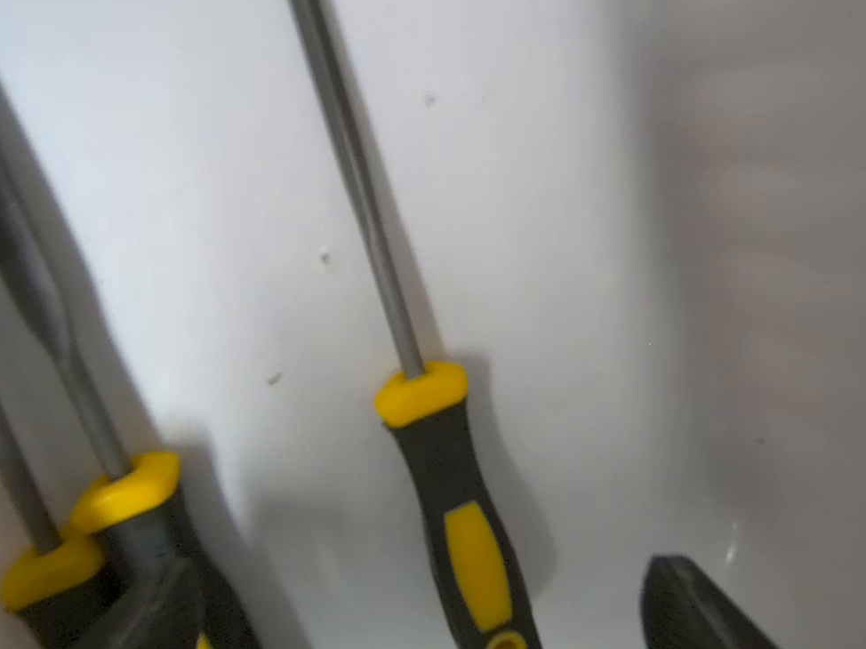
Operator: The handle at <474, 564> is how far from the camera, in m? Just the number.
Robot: 0.11
